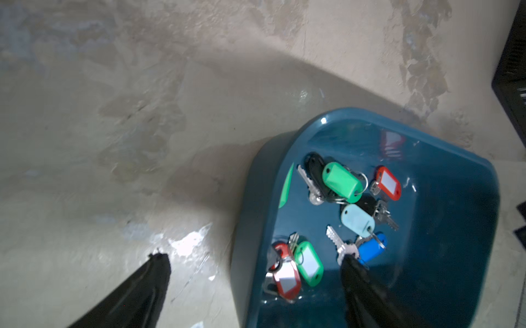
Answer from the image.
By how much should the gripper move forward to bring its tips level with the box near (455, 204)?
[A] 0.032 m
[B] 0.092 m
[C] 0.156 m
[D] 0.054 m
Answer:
B
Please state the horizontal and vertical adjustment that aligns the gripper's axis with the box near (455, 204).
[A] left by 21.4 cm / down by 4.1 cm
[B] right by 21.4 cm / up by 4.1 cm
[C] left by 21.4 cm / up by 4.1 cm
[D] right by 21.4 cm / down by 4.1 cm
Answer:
D
